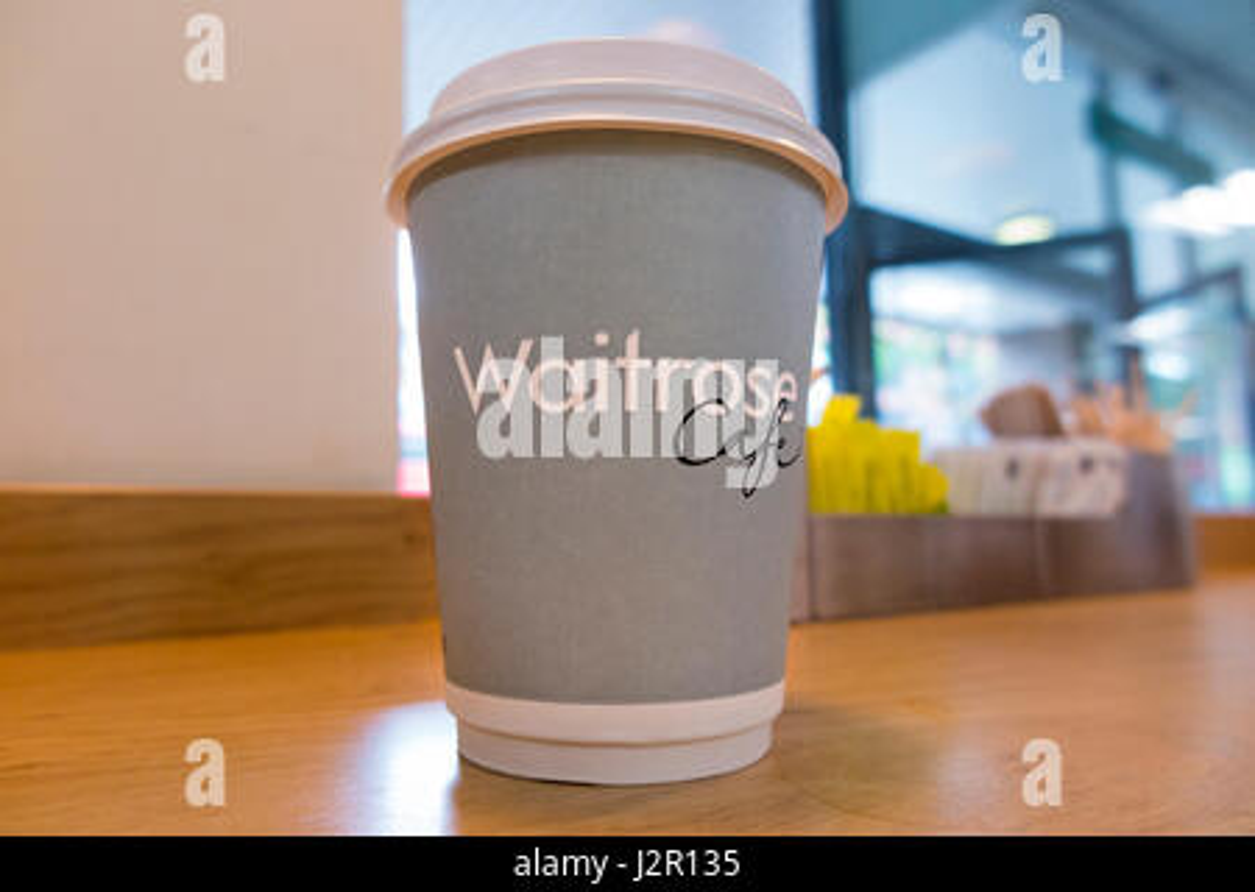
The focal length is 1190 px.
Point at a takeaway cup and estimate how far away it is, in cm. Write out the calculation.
Position in the image: (617, 397)
Edge pixels: (612, 781), (617, 40)
Size in the image = √((617 − 612)² + (781 − 40)²) = 741 px
Actual size ≈ 14.1 cm
Depth = focal length × actual size / size in the image = 1190 × 14.1 / 741 = 22.6 cm
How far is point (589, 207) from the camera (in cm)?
22.3
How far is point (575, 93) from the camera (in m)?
0.22
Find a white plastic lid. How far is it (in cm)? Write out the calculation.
Position in the image: (617, 104)
Edge pixels: (433, 104), (801, 110)
Size in the image = √((801 − 433)² + (110 − 104)²) = 368 px
Actual size ≈ 7.0 cm
Depth = focal length × actual size / size in the image = 1190 × 7.0 / 368 = 22.6 cm
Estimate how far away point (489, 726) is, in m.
0.23
